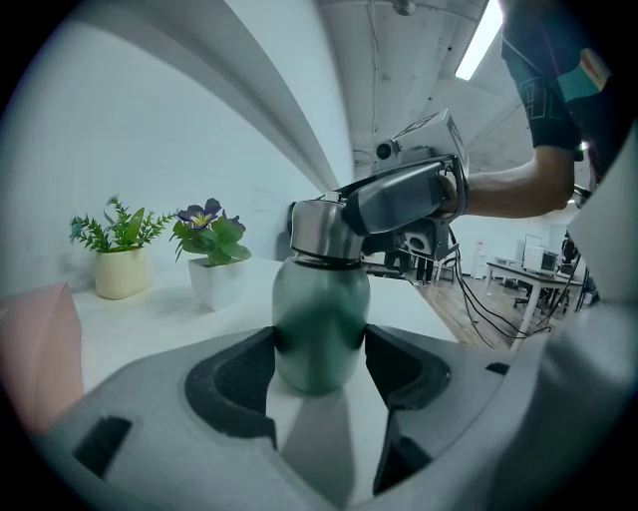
Estimate depth: the upright matte green travel cup at x=319, y=324. Use metres. Tell me briefly.
Estimated at 0.071m.

Is the point at x=384, y=164 less than 0.3m away from where the picture was taken? Yes or no?
Yes.

Is the point at x=274, y=265 or is the point at x=353, y=343 the farther one from the camera? Tell me briefly.
That would be the point at x=274, y=265.

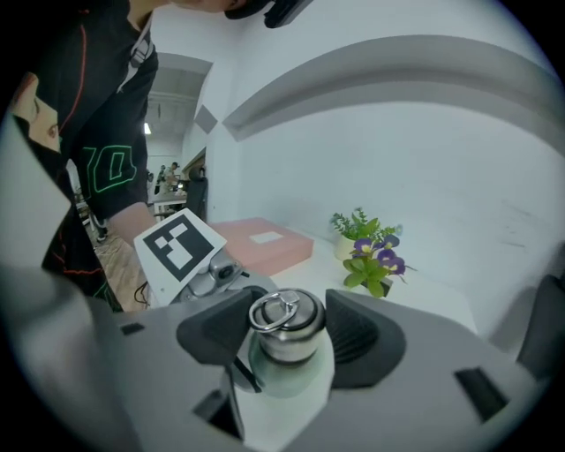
Estimate depth: the point at x=211, y=164. Use metres. Tell me briefly.
Estimated at 0.995m.

Is the steel lid at x=289, y=326 less than 0.061m away from where the picture was taken? Yes or no?
No.

Is the point at x=169, y=224 or is the point at x=268, y=138 the farther one from the camera? Tell me briefly.
That would be the point at x=268, y=138.

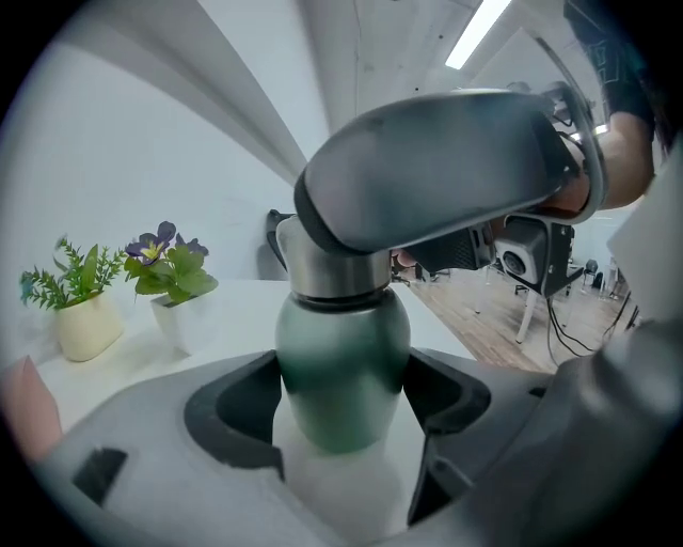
Estimate depth: the green travel cup at x=343, y=363. Use metres. Tell me briefly.
Estimated at 0.058m.

Is the point at x=283, y=324 less than 0.09m away from where the picture was taken? Yes or no?
Yes.

Is the point at x=483, y=325 or is the point at x=274, y=270 the farther one from the camera? Tell me briefly.
That would be the point at x=483, y=325.

